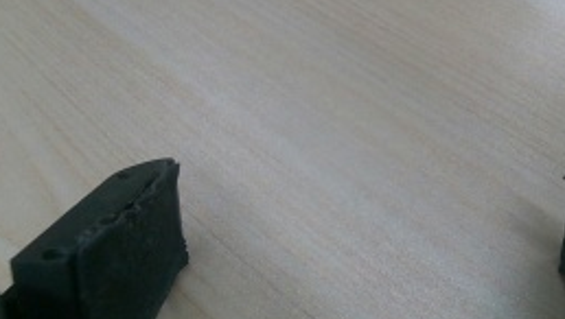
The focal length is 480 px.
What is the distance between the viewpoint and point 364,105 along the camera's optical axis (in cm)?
12.5

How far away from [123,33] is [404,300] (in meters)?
0.108

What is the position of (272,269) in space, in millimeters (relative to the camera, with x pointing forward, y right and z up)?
(109, -2, -25)

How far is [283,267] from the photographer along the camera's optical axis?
4.29 inches

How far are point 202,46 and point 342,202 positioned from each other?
0.202 feet

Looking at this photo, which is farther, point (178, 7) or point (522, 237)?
point (178, 7)

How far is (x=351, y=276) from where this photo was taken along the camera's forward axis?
0.106m

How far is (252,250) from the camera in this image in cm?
11.1

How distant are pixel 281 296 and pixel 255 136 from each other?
0.041m

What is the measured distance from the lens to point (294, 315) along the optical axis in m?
0.105

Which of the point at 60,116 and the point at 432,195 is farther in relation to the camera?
the point at 60,116

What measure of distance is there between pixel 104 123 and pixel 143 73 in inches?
0.70

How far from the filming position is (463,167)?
115mm

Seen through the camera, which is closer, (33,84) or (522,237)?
(522,237)

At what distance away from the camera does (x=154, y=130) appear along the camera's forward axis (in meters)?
0.129

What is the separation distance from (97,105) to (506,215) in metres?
0.110

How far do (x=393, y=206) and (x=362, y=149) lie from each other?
0.66 inches

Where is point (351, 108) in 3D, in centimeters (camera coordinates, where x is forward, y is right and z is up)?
(12.5, 1.9, 1.4)

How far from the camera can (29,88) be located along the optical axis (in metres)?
0.138

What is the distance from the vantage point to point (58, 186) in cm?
12.5

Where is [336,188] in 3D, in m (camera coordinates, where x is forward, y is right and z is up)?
(0.115, 0.013, -0.007)
